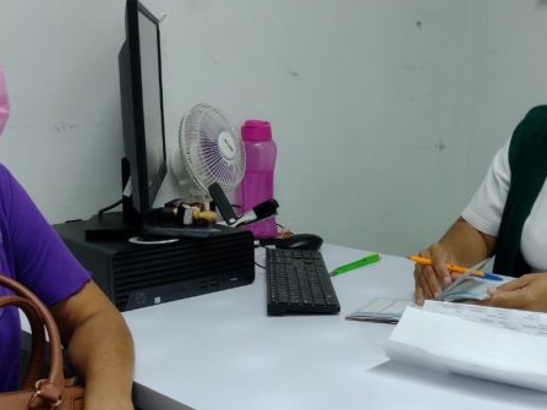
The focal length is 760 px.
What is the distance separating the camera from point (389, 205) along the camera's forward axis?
2.55 m

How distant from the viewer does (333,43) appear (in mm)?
2288

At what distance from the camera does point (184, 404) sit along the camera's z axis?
945mm

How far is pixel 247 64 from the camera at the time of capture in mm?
2083

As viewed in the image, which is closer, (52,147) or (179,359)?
(179,359)

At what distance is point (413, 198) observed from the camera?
2635 millimetres

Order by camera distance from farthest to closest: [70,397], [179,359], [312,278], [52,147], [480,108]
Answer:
[480,108] → [52,147] → [312,278] → [179,359] → [70,397]

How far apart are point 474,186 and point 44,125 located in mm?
1628

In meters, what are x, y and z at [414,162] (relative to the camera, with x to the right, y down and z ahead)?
(0.49, -0.15, 2.61)

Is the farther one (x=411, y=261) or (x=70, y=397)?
(x=411, y=261)

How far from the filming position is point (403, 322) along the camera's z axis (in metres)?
1.04

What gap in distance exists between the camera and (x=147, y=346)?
1.16 metres

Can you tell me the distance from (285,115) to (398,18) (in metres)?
0.56

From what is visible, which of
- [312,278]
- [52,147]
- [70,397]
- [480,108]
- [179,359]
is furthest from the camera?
[480,108]

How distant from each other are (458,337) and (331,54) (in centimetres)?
143

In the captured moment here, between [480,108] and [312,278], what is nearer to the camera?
[312,278]

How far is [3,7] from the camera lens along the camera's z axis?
162cm

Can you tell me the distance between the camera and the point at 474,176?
9.01ft

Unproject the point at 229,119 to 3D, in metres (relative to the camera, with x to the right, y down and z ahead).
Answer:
(-0.12, -0.23, 2.05)

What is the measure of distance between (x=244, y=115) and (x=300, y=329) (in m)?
0.99

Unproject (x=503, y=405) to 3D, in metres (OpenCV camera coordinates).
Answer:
(0.28, 0.25, 0.90)

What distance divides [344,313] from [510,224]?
0.53m

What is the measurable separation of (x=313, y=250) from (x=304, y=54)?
0.72 m
